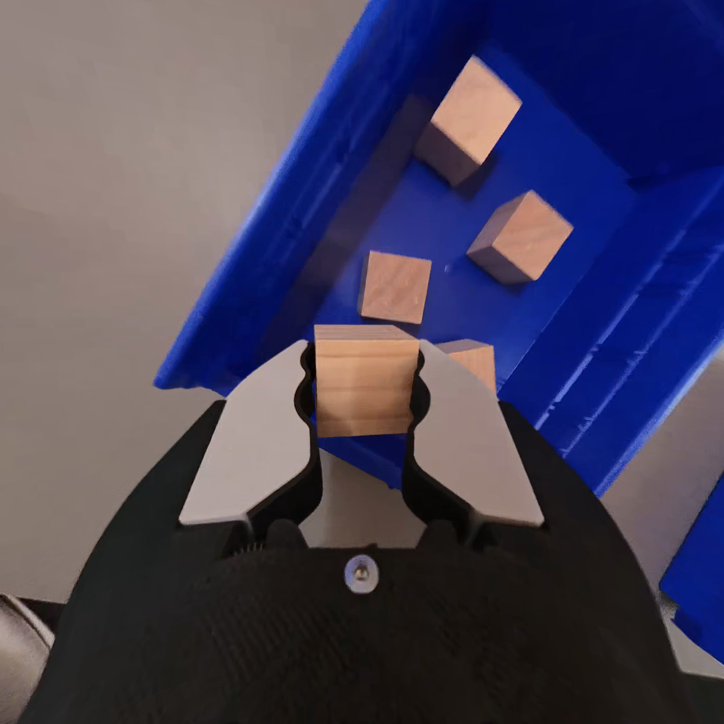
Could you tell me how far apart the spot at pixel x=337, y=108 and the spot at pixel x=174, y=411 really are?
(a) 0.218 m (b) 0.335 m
a

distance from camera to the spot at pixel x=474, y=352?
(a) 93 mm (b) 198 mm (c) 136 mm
b

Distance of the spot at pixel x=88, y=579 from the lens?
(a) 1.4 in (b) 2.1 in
b

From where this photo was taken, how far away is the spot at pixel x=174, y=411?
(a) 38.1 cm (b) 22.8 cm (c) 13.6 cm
b

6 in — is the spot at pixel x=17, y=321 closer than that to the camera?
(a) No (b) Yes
a

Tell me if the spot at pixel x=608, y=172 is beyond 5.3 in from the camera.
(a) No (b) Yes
b

